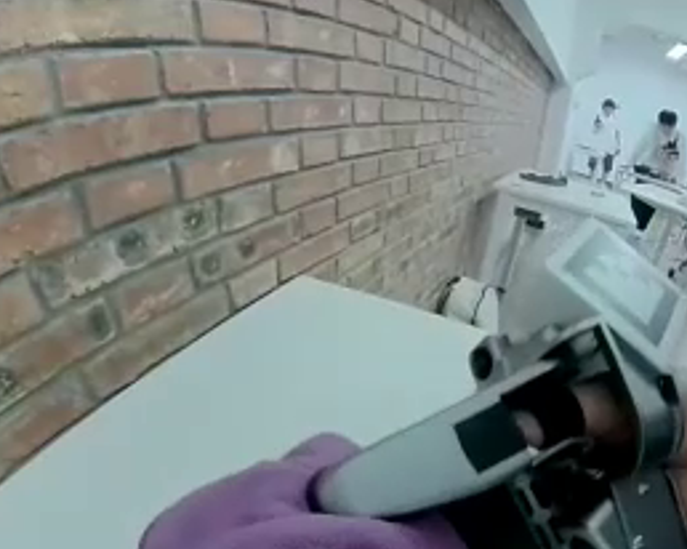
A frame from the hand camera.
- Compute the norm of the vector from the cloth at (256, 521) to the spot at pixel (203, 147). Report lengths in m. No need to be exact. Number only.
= 0.48
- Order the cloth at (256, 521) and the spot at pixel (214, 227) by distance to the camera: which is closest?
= cloth at (256, 521)
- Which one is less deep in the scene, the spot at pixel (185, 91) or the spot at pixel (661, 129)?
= spot at pixel (185, 91)
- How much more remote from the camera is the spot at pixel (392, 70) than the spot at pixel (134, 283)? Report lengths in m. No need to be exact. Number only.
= 0.46
